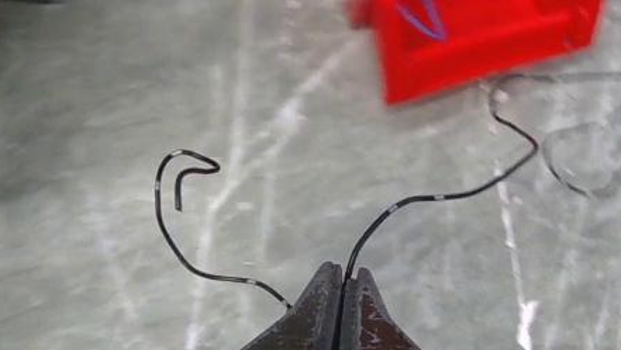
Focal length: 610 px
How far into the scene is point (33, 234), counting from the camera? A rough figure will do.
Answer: around 13 in
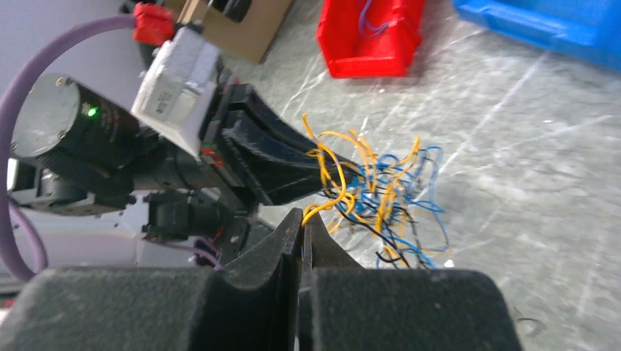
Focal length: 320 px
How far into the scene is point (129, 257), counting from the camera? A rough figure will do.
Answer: around 32 in
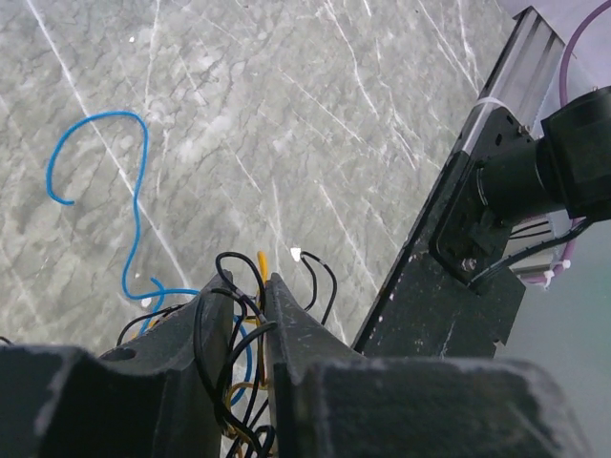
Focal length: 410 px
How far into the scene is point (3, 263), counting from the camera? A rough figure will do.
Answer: around 8 in
